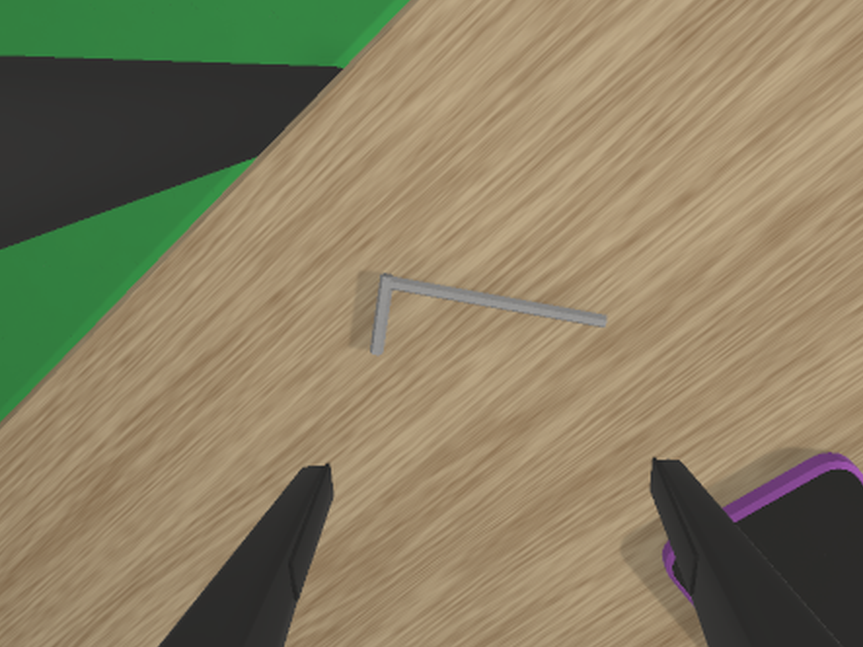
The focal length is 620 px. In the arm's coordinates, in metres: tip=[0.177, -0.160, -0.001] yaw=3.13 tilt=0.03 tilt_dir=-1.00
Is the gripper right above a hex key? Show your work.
Hex key: pixel (470, 299)
Where the gripper would land: (492, 318)
Gap right in the picture ≈ -0.007 m
Gap up in the picture ≈ 0.009 m
Picture right, in the arm's axes = (cos(yaw), sin(yaw)) = (cos(3.13), sin(3.13)) = (-1.000, 0.012)
Picture up, in the arm's axes = (-sin(yaw), cos(yaw)) = (-0.012, -1.000)
Move = gap right · picture right + gap up · picture up = -0.007 · (-1.000, 0.012) + 0.009 · (-0.012, -1.000) = (0.007, -0.009) m
Target = tip + move = (0.177, -0.160) + (0.007, -0.009) = (0.184, -0.169) m
Distance to move = √(0.007² + (-0.009)²) = 0.011 m
Lined up (within 0.02 m)? 0.011 < 0.02, so yes
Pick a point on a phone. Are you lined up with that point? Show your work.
Phone: pixel (844, 560)
Where the gripper would land: (492, 318)
Gap right in the picture ≈ 0.123 m
Gap up in the picture ≈ -0.090 m
Picture right, in the arm's axes = (cos(yaw), sin(yaw)) = (cos(3.13), sin(3.13)) = (-1.000, 0.012)
Picture up, in the arm's axes = (-sin(yaw), cos(yaw)) = (-0.012, -1.000)
Move = gap right · picture right + gap up · picture up = 0.123 · (-1.000, 0.012) + (-0.090) · (-0.012, -1.000) = (-0.122, 0.091) m
Target = tip + move = (0.177, -0.160) + (-0.122, 0.091) = (0.055, -0.069) m
Distance to move = √((-0.122)² + 0.091²) = 0.152 m
Lined up (within 0.02 m)? 0.152 ≥ 0.02, so no
